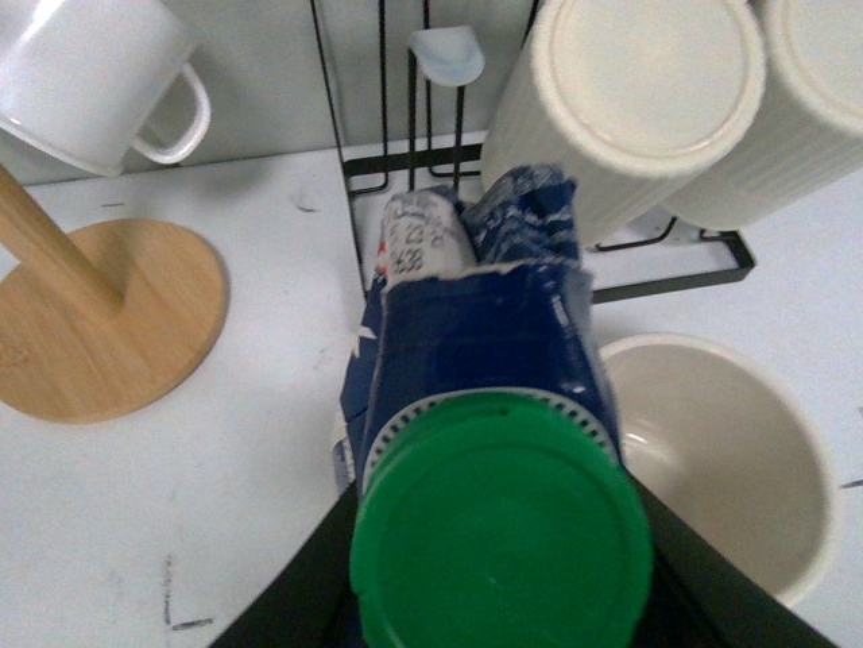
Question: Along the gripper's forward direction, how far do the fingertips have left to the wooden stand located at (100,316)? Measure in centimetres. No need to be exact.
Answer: 17 centimetres.

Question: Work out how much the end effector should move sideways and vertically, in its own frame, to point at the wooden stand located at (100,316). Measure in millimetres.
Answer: 179 millimetres left / 61 millimetres down.

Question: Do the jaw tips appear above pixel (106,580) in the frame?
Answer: Yes.

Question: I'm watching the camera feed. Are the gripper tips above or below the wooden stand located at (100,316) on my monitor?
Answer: Below.

